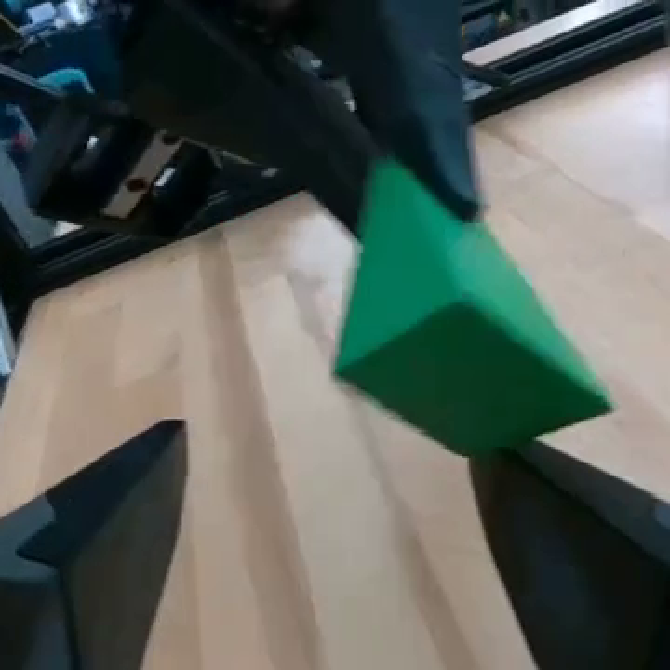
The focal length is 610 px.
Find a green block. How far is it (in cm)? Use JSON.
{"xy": [456, 352], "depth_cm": 7.8}
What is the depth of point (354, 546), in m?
0.243
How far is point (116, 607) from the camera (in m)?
0.072
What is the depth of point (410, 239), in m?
0.088
